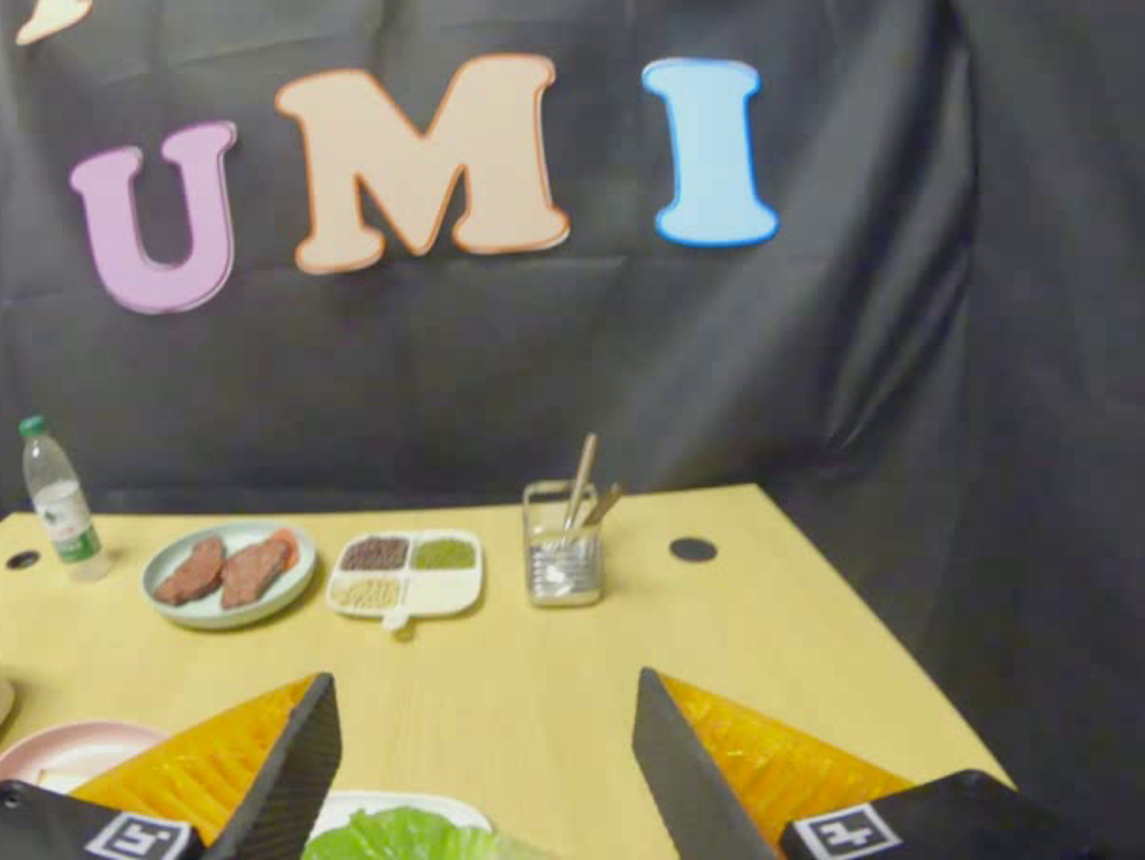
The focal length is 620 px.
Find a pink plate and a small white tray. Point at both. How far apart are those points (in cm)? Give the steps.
Pink plate: at (85, 745), depth ≈ 35.2 cm
Small white tray: at (439, 588), depth ≈ 61.0 cm
Gap across the image ≈ 28.6 cm
Depth gap = 61.0 − 35.2 = 25.8 cm
Straight-line distance = √(gap across the image² + depth gap²) = √(28.6² + 25.8²) = 38.5 cm
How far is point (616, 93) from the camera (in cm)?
67.6
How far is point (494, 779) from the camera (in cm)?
37.9
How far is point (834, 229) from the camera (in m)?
0.685
